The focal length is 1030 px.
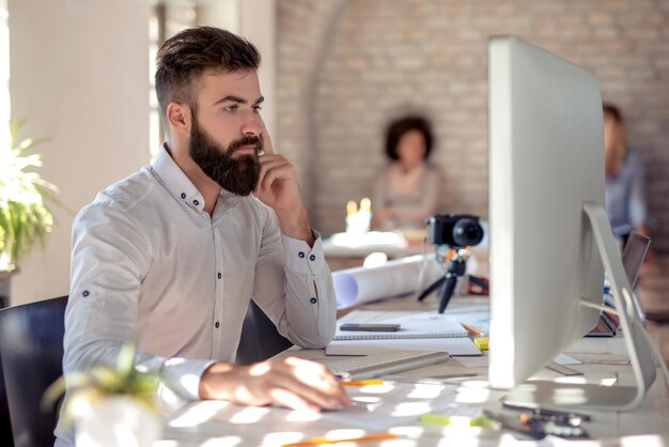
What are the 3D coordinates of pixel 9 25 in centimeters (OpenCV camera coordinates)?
(-121, -73, 380)

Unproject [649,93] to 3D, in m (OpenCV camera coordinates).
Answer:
(2.28, -0.94, 7.43)

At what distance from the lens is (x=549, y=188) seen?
1.39m

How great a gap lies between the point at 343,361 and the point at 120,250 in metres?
0.46

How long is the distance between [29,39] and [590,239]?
9.52 ft

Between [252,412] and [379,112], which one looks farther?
[379,112]

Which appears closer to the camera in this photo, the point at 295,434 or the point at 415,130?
the point at 295,434

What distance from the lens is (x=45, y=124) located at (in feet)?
13.4

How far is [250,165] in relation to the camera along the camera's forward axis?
2201mm

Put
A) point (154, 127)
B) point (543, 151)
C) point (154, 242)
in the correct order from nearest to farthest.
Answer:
point (543, 151)
point (154, 242)
point (154, 127)

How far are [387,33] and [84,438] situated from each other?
686cm

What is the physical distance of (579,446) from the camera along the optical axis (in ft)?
4.34

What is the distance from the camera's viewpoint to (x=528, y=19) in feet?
24.9

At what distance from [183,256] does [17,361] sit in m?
0.47

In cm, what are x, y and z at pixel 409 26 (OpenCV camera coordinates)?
(56, -147, 766)

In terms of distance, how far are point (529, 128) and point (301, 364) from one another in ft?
1.57

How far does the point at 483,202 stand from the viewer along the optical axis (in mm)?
7637

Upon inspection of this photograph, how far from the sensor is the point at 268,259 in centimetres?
241

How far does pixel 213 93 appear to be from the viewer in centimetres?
221

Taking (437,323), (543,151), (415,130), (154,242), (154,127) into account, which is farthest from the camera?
(415,130)

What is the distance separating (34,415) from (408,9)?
625 cm

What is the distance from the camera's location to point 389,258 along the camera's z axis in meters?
5.07

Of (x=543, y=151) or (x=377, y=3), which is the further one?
(x=377, y=3)
